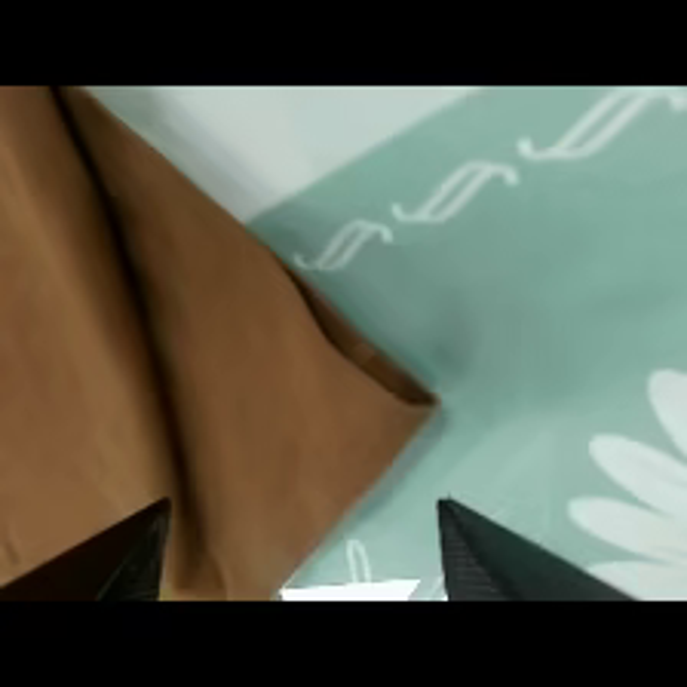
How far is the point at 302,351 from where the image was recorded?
221 millimetres

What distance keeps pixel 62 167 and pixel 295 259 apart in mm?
84

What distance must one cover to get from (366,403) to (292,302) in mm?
39

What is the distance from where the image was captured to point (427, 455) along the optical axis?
21.7cm

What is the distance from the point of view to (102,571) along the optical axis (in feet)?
0.478

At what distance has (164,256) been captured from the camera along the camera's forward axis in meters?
0.235

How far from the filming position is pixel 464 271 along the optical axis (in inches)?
7.37

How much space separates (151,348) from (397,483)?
9.9cm

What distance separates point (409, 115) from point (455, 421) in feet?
0.283

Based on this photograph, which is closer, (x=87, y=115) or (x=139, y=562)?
(x=139, y=562)

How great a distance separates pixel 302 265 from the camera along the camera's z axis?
216 mm

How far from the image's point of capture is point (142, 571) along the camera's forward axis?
17.0 centimetres

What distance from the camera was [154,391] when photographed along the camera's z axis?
0.256 m

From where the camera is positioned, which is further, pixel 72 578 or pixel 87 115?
pixel 87 115

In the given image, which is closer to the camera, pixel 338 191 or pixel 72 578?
pixel 72 578

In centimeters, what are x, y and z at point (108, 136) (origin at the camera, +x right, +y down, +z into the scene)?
(-6.1, -7.9, 22.7)

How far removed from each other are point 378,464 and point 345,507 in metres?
0.025

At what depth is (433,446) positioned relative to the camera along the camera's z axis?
21.4cm

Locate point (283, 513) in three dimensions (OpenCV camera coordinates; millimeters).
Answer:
(-5, 48, 257)

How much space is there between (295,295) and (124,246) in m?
0.067

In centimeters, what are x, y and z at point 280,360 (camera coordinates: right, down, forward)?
(-0.6, -0.7, 22.7)
